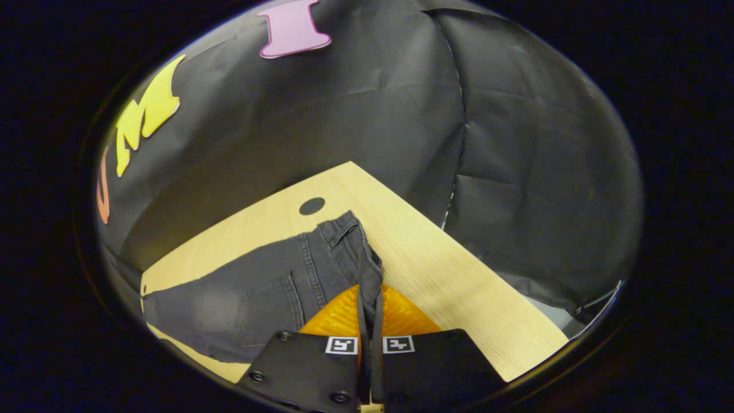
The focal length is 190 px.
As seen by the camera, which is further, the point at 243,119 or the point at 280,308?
the point at 243,119

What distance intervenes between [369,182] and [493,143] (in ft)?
1.457

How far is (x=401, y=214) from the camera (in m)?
0.254

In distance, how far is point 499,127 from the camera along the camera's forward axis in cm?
39.6

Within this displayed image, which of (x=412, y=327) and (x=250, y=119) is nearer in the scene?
(x=412, y=327)

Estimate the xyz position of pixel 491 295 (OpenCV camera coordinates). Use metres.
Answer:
(0.113, 0.088, 0.126)

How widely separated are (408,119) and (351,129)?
15.7 centimetres

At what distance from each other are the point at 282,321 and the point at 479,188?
704 mm

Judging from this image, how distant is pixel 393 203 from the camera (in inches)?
11.08

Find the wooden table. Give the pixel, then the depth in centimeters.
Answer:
(447, 269), 16.6 centimeters

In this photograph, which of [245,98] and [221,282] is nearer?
[221,282]

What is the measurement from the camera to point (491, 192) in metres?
0.557

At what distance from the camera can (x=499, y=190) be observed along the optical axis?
52.6 cm

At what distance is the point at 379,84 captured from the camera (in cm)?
35.1

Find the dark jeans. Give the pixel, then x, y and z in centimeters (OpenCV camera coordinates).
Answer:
[269,287], at (-12.4, 10.8, 18.8)

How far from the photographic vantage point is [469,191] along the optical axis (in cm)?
62.7

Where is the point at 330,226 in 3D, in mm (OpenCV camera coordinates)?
(-55, 23, 254)

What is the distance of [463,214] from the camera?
2.333 feet
